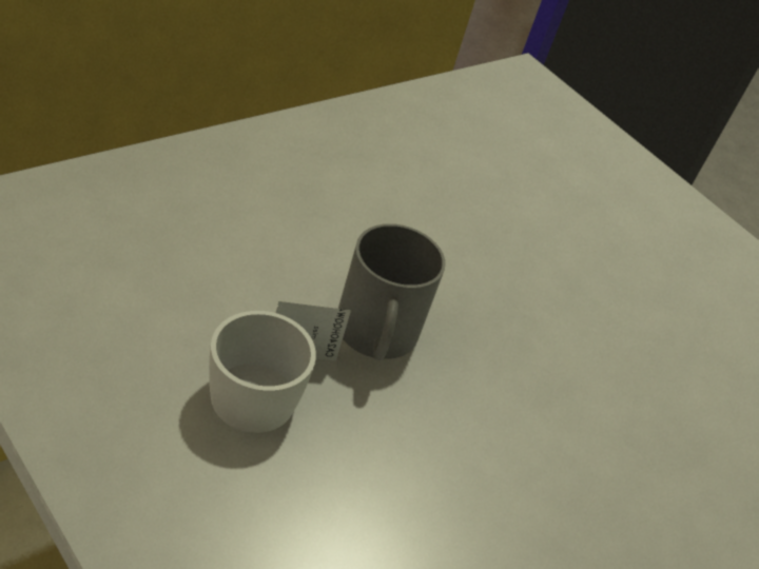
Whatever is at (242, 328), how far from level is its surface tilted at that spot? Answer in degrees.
87°.
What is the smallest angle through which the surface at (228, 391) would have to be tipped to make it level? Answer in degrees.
86°.
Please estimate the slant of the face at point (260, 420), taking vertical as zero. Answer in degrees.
8°.
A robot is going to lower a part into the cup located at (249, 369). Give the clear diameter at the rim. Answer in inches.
3.2 inches.
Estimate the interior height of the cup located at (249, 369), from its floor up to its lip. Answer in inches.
2.4 inches.
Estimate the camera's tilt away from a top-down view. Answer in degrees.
47°.
